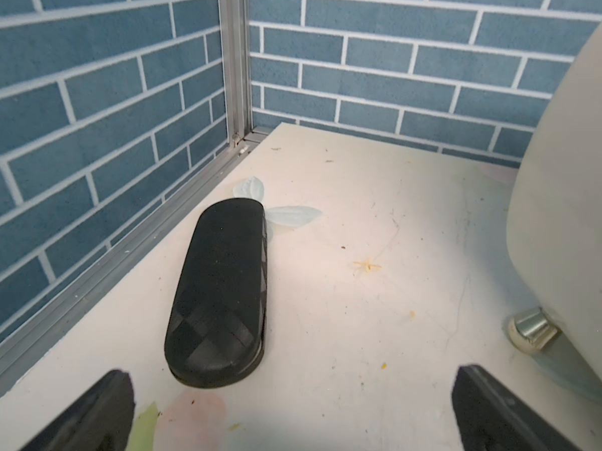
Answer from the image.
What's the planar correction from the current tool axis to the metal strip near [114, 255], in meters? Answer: left 0.187 meters, down 0.136 meters
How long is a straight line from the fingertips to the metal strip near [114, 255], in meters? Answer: 0.319 meters
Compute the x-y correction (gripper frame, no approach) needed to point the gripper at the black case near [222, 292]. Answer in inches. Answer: left 1.9 inches, down 3.0 inches
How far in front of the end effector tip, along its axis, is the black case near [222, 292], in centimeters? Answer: 10.8 centimeters
